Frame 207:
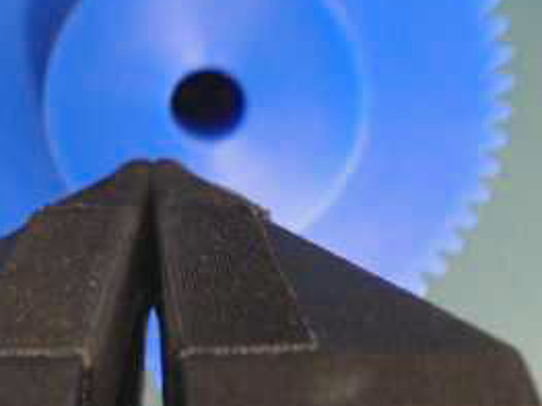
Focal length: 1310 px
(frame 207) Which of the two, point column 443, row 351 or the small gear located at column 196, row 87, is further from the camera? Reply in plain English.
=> The small gear located at column 196, row 87 sits farther back.
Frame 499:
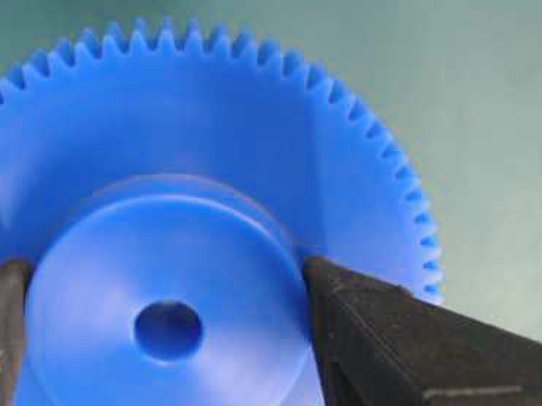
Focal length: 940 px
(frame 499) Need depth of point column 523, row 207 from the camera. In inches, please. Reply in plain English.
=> Close to 11.4 in.
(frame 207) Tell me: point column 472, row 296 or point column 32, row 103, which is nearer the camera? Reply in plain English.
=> Point column 32, row 103 is closer to the camera.
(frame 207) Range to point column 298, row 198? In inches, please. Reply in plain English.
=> I'd say 8.4 in.
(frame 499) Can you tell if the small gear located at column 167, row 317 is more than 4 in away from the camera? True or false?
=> true
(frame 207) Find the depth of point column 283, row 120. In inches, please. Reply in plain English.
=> Maybe 8.2 in.
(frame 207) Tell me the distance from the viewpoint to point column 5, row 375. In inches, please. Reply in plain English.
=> 3.8 in or so.
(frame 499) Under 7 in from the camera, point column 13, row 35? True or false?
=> false
